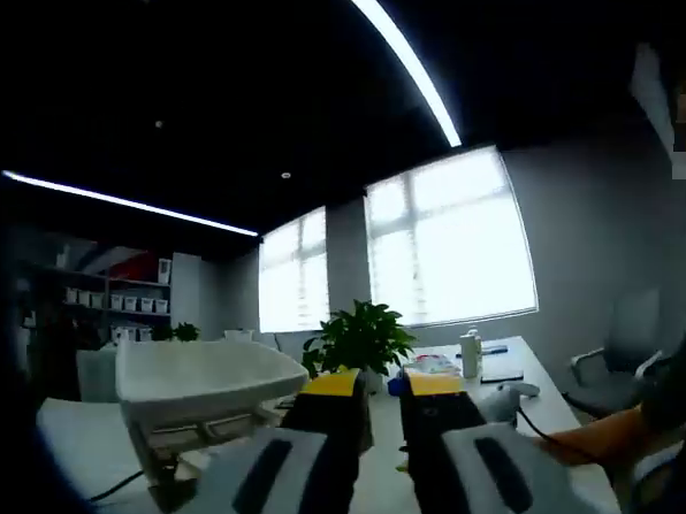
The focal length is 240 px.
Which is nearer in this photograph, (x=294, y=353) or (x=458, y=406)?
(x=458, y=406)

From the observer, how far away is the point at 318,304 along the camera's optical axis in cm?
323.3

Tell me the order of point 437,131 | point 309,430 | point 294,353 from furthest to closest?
1. point 294,353
2. point 437,131
3. point 309,430

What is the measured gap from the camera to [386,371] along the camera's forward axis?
2.876 feet

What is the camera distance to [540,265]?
1.629 meters

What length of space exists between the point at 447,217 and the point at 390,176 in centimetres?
90.1

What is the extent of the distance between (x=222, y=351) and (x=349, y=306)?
2.611m

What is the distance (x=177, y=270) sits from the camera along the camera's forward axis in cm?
425.3

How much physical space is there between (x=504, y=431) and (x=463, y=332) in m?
2.341

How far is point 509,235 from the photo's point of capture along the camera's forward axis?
6.182 feet

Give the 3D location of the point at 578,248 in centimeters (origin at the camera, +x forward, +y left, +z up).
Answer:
(138.2, -204.9, 10.9)

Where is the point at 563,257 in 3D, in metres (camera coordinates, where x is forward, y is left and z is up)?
(1.481, -1.919, 0.031)

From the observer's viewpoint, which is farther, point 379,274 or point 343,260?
point 343,260

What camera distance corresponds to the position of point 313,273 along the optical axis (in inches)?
132.91

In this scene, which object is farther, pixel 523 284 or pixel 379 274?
pixel 379 274

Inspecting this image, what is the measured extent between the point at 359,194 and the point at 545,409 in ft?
9.670

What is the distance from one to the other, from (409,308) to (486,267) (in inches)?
35.55

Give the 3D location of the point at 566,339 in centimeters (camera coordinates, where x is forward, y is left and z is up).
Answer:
(133.3, -191.4, -70.5)

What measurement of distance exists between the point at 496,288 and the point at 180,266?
5450mm

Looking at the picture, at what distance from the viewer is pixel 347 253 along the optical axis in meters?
3.004

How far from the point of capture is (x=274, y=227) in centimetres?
410.9

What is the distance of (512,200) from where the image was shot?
6.191 feet

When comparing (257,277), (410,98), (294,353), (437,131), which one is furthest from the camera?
(257,277)
